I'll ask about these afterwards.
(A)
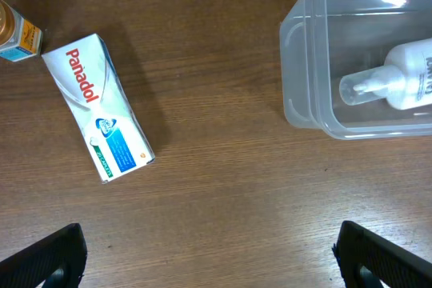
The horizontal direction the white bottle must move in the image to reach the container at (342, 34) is left.
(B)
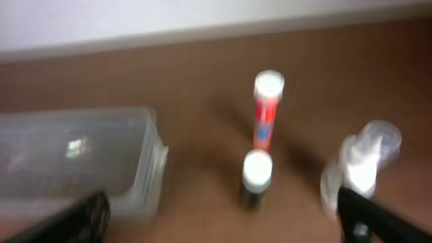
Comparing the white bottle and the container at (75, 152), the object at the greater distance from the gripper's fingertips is the container.
